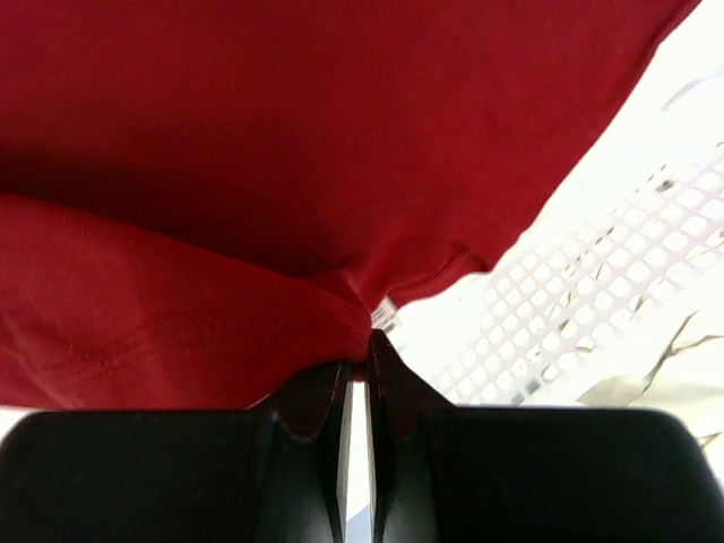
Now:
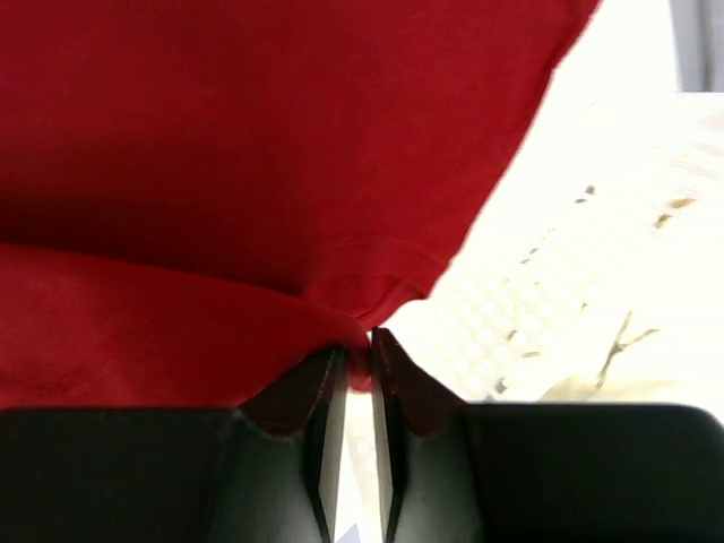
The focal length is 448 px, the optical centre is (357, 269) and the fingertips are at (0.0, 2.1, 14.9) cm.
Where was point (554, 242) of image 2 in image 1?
[621, 233]
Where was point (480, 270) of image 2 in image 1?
[543, 252]
